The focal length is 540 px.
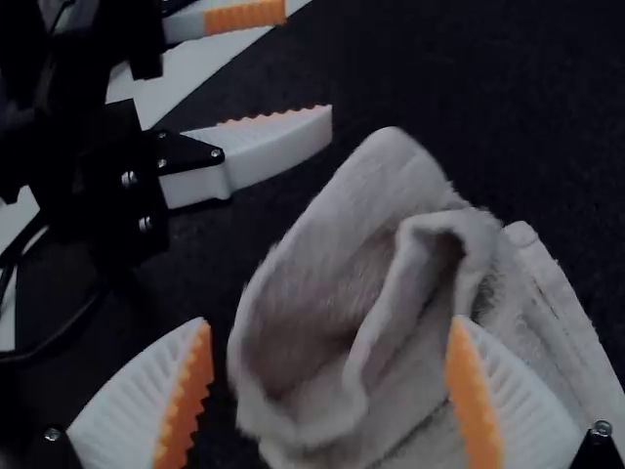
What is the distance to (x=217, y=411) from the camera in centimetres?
24.3

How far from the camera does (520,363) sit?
111 mm

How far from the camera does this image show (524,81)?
9.21 inches

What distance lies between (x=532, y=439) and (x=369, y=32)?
281mm

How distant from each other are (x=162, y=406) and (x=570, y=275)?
153 mm

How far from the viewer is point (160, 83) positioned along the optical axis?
17.28 inches

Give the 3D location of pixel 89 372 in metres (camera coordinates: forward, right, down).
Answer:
(0.309, -0.148, 0.082)

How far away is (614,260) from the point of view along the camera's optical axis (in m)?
0.175

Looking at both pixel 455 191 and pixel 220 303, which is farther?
pixel 220 303

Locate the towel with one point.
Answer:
[327,244]

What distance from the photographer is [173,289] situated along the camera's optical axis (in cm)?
29.8

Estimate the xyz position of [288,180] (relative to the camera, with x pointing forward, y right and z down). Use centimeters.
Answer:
(28.7, -1.6, -3.4)

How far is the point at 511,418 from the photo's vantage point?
9.5cm

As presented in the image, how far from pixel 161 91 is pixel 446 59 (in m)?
0.262

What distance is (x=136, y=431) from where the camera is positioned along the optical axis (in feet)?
0.299

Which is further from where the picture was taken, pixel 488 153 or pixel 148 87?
pixel 148 87

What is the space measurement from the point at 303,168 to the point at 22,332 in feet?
0.930

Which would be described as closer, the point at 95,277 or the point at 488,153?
the point at 488,153
